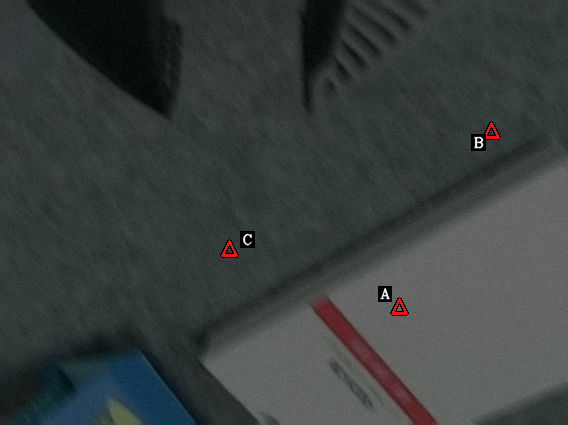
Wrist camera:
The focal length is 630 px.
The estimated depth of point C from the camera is 291mm.
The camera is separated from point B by 254mm.
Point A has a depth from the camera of 272mm.
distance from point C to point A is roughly 80mm
